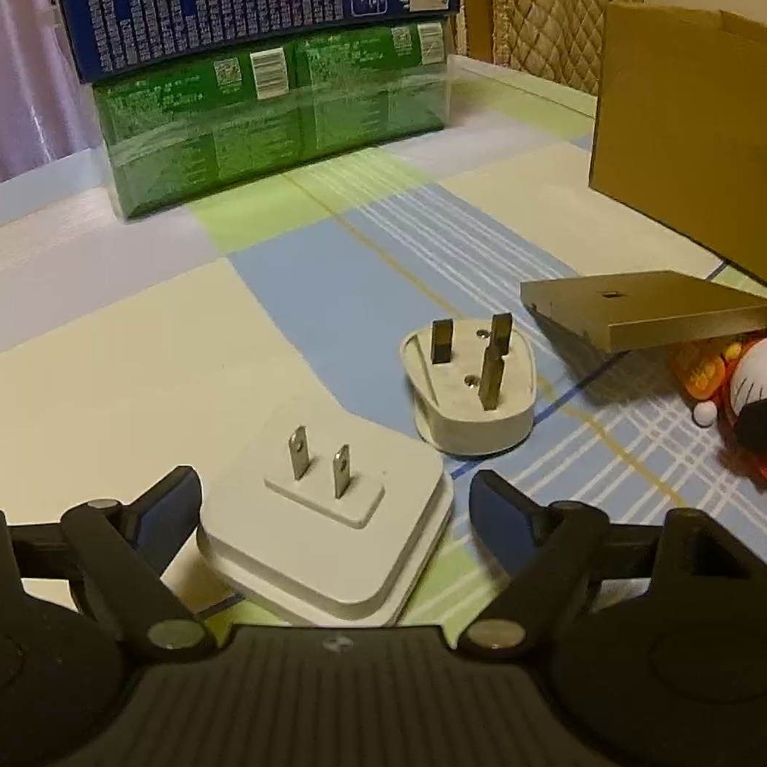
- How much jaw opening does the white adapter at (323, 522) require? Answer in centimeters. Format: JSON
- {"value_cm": 5.9}
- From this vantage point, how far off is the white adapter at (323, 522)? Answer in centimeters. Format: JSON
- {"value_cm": 13.9}
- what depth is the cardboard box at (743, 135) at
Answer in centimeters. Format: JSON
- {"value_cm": 21.7}
